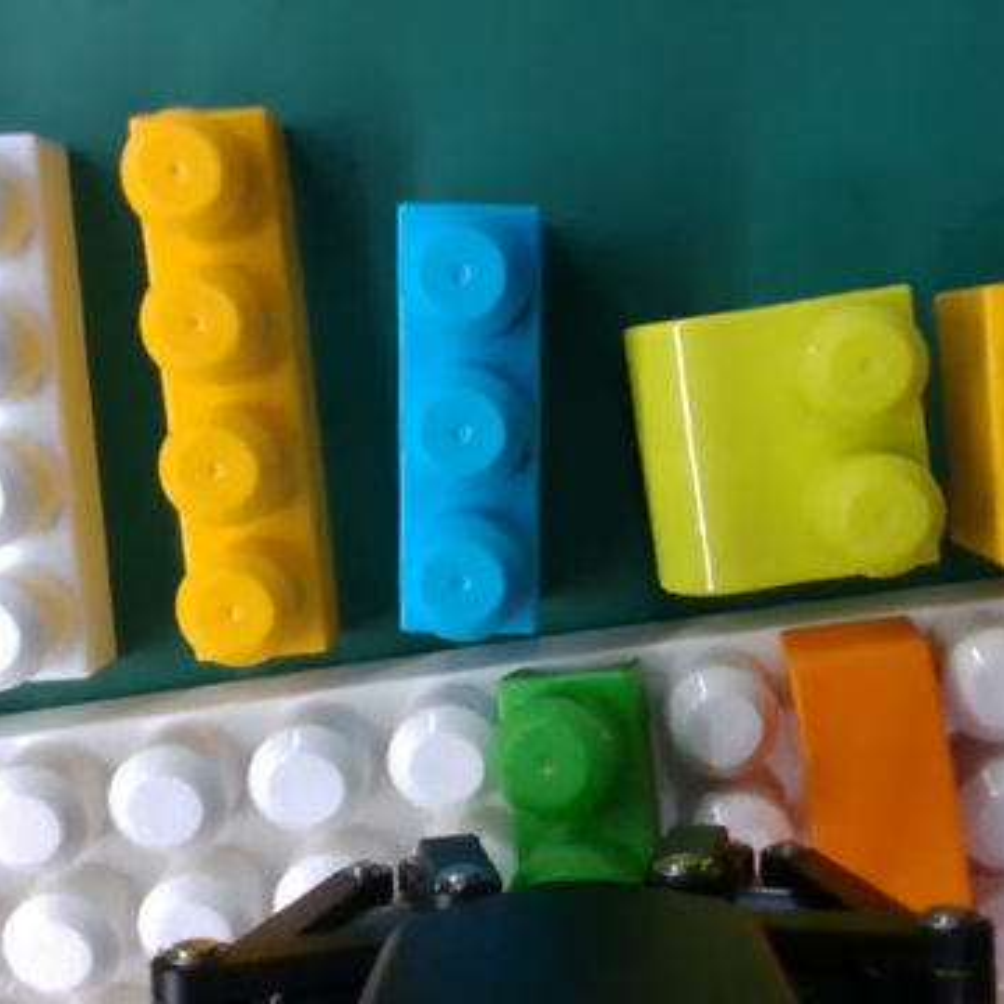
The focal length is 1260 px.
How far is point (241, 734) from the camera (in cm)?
30.1
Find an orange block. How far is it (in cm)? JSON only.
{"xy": [888, 832], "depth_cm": 28.9}
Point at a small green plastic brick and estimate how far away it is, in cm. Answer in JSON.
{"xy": [570, 737], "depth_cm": 27.4}
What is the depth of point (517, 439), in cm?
26.4
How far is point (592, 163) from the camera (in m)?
0.311
